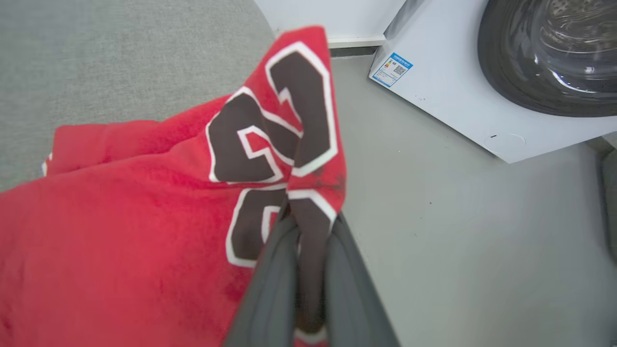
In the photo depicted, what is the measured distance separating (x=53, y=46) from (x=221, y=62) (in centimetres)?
13.0

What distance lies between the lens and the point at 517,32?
452 millimetres

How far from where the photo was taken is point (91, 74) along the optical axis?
0.18m

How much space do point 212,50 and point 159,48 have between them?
1.77 inches

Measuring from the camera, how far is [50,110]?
0.16 meters

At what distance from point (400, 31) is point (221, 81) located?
0.57m

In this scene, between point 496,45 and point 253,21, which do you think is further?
point 496,45

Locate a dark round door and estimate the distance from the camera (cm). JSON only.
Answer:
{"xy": [550, 52], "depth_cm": 45.8}

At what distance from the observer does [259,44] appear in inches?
10.04

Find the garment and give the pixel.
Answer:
(145, 231)

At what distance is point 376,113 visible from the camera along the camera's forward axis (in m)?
0.70

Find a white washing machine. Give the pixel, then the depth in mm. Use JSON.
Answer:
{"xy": [453, 86], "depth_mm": 639}

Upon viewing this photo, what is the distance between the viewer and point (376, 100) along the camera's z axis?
2.378ft

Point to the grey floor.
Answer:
(457, 231)

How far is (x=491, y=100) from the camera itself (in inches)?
24.08

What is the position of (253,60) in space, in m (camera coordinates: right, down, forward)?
(-0.056, -0.115, 0.241)

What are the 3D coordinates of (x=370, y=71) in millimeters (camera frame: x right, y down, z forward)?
(195, -309, 720)

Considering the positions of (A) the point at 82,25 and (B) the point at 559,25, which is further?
(B) the point at 559,25

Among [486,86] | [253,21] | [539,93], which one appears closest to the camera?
[253,21]

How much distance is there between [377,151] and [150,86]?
1.819ft

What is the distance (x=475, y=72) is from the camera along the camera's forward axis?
58.6 centimetres
